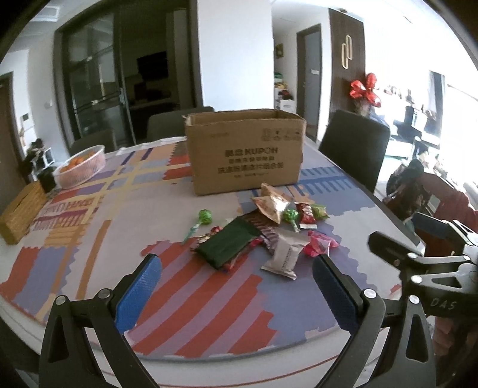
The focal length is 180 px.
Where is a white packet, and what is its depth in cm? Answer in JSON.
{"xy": [291, 243], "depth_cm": 22.3}
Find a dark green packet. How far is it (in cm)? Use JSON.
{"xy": [224, 245], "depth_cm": 24.4}
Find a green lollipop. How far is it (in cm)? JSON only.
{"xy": [291, 214], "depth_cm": 29.6}
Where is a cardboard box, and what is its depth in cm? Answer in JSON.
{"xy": [239, 150], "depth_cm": 32.9}
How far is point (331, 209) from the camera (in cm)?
33.0
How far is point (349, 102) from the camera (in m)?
2.05
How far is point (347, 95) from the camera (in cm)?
197.4
